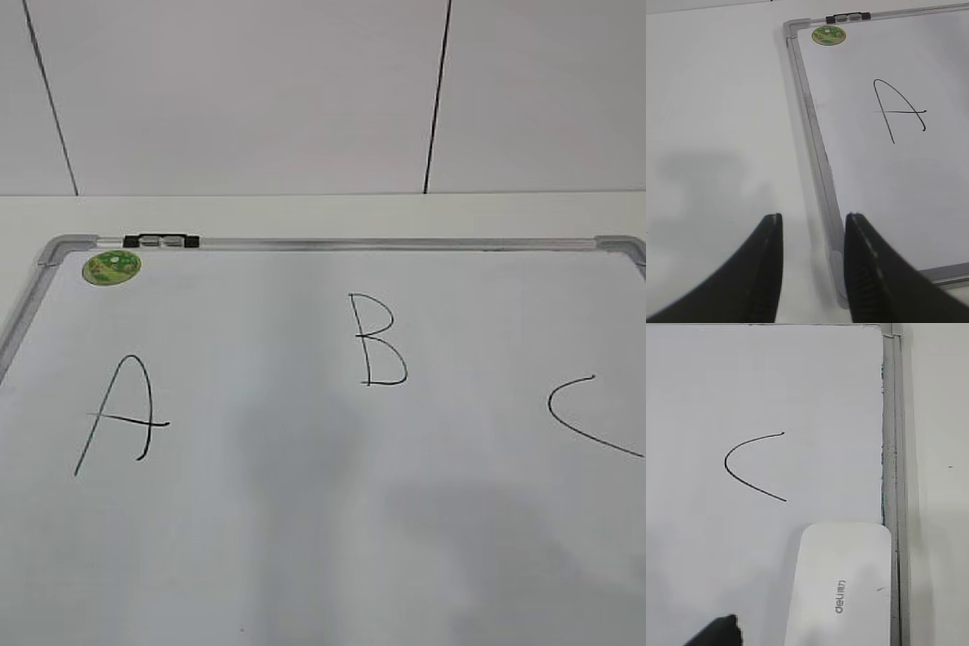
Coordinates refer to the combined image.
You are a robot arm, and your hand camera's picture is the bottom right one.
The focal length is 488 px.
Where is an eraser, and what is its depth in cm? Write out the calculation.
Pixel: (837, 618)
Edge pixels: (788, 619), (889, 622)
Size in the image = √((889 − 788)² + (622 − 619)²) = 101 px
Real size ≈ 6.1 cm
Distance from the camera = focal length × real size / size in the image = 488 × 6.1 / 101 = 29.5 cm
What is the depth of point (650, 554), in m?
0.36
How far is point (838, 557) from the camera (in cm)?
31.9
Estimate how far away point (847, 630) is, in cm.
28.9
